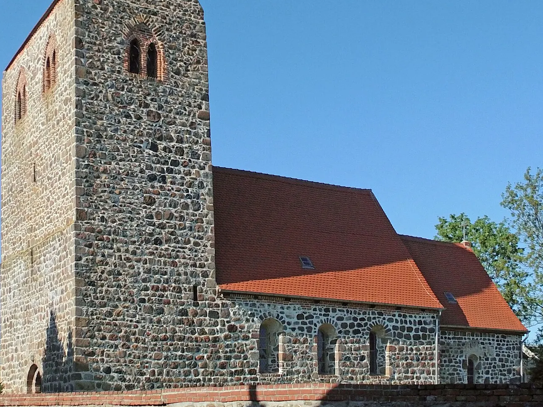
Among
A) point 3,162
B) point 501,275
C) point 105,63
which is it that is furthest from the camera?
point 501,275

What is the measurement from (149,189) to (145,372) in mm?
4573

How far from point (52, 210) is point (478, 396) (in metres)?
14.8

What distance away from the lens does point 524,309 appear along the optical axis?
4002 cm

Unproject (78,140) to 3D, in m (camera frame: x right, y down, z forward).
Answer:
(-4.77, -1.56, 22.18)

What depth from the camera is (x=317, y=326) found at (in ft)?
82.5

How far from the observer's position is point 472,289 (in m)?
32.4

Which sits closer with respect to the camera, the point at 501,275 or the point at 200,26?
the point at 200,26

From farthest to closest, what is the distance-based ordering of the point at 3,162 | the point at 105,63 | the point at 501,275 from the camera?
the point at 501,275 → the point at 3,162 → the point at 105,63

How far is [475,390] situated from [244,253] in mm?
14660

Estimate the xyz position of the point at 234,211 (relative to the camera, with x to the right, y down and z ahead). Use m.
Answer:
(-1.11, 0.23, 26.70)

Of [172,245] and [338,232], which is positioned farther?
[338,232]

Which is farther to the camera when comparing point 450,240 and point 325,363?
point 450,240

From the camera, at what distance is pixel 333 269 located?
26.8 metres

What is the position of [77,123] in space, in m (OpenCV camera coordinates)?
(-4.81, -1.99, 22.22)

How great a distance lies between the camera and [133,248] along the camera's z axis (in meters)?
22.4

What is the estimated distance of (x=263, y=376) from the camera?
78.8ft

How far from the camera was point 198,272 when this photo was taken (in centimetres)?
2339

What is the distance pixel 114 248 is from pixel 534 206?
23538 millimetres

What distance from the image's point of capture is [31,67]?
25805mm

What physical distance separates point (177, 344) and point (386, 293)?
23.7 ft

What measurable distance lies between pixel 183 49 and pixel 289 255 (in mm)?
6690

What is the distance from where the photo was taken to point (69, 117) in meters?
22.5
